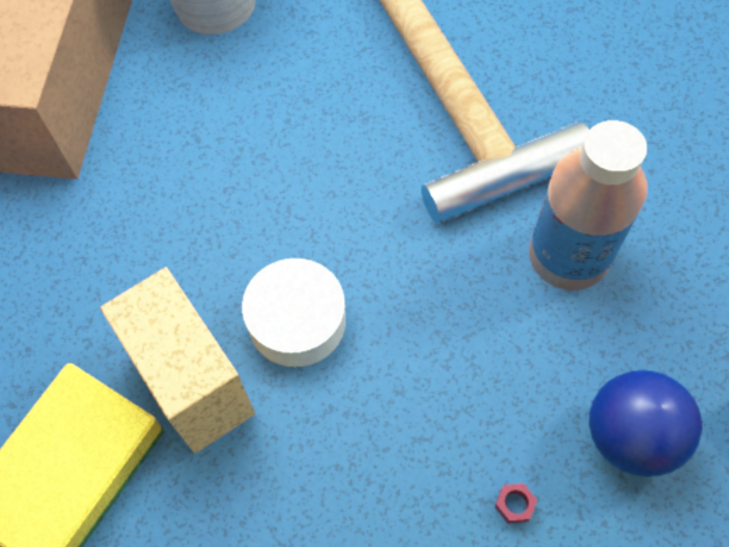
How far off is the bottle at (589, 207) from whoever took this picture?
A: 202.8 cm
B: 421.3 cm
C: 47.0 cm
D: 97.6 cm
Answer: C
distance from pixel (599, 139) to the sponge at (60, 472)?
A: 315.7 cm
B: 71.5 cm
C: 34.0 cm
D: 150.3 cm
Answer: C
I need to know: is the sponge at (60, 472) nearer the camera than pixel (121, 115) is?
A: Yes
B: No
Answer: A
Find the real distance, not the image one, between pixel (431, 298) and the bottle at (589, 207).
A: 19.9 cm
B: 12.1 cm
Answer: B
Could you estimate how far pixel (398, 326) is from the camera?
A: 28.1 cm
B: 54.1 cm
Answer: B
